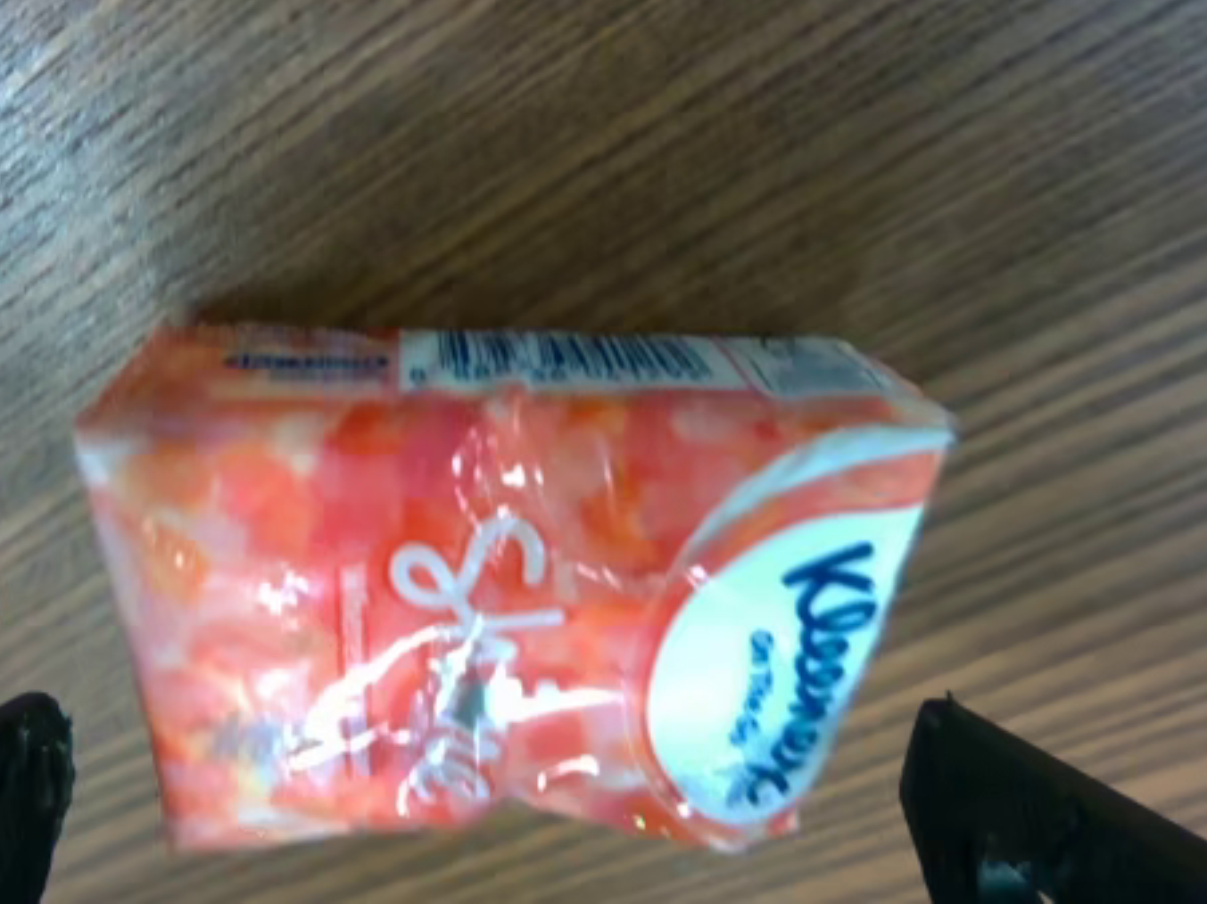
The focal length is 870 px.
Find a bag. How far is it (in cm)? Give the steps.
Pixel: (504, 554)
Endpoints: (115, 586), (891, 590)
Size in pixels = √((891 - 115)² + (590 - 586)²) = 776 px
True size ≈ 6.8 cm
Depth = focal length · true size / size in pixels = 870 · 6.8 / 776 = 7.6 cm
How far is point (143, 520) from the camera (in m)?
0.071
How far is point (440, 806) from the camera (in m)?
0.085
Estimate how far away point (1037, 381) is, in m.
0.100
